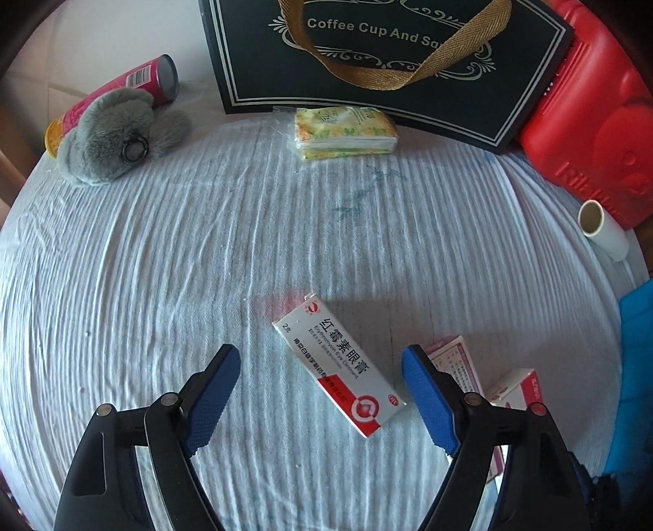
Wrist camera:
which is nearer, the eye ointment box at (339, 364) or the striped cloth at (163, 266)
the eye ointment box
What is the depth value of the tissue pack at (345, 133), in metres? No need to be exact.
~0.16 metres
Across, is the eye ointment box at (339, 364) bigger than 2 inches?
no
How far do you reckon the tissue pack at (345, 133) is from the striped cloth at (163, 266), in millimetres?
~155 millimetres
